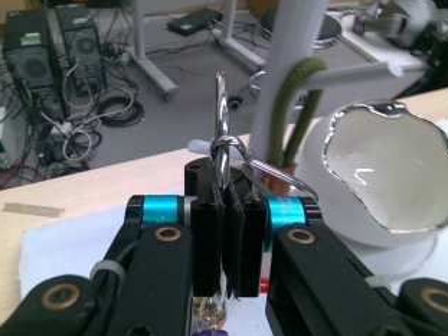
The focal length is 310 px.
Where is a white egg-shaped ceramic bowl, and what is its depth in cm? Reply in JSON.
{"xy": [383, 169], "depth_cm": 32.0}
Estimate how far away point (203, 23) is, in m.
2.13
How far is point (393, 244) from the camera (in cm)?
26.0
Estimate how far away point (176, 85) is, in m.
1.68
